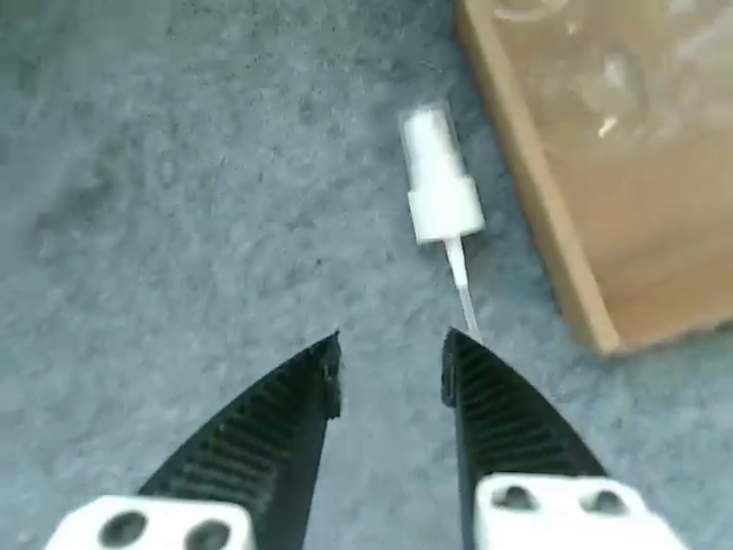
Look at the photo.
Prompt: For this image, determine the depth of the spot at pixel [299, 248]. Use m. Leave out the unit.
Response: 0.187

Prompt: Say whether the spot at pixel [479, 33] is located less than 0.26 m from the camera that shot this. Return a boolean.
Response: True

